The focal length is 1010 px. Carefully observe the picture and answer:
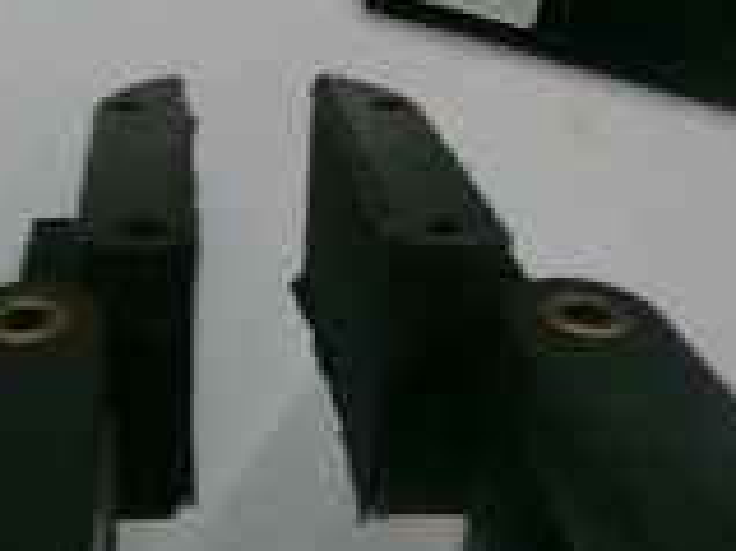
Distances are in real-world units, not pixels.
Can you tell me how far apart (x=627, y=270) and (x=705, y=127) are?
0.115 feet

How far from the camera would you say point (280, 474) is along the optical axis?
0.446ft

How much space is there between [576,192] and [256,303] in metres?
0.056

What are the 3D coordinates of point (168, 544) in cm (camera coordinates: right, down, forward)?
(-2.6, 3.4, 12.8)

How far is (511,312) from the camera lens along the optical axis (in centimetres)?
8.1

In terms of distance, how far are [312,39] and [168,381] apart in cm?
10.4

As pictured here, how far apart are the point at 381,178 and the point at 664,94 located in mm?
106

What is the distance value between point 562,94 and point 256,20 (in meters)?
0.054

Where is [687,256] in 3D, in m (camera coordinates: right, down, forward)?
(0.048, -0.003, 0.167)

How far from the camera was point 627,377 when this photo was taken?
7.5cm

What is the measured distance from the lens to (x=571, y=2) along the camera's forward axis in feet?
0.623

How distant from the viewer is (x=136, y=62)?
6.47 inches

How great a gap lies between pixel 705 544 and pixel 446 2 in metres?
0.140

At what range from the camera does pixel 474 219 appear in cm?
8.7

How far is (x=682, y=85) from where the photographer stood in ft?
0.608

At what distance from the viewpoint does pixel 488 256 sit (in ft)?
0.279

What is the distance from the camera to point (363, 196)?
91 millimetres

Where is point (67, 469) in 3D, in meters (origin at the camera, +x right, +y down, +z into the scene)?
(-0.018, 0.012, 0.060)
